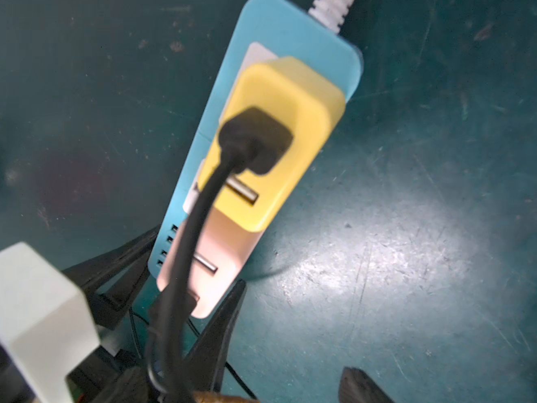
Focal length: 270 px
Question: Assuming the fingertips can cover 6.2 centimeters in a straight line, is the light-blue power strip at (275,24) too far for them to reach? (Y/N)
Answer: Y

Question: Is the yellow adapter at (280,86) more than 20 centimeters from the gripper's fingertips in a straight line? (Y/N)
Answer: N

